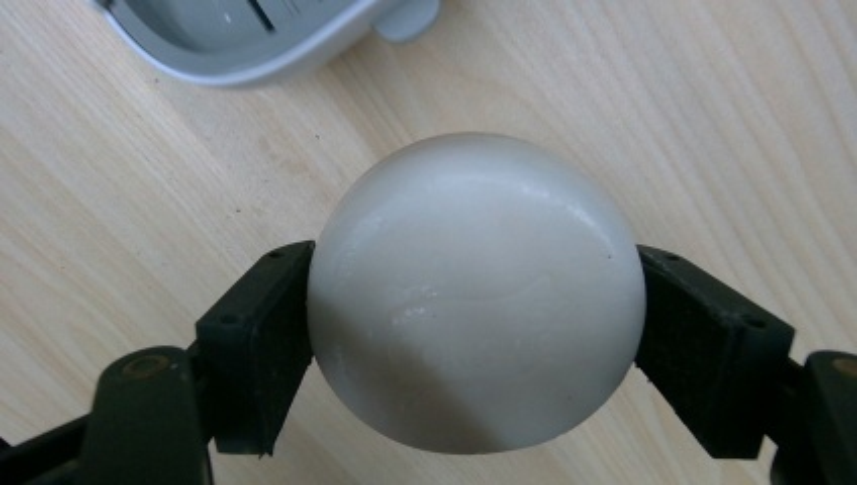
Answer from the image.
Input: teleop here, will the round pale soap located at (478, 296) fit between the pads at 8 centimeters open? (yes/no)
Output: Yes.
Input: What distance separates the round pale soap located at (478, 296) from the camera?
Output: About 3.0 inches.
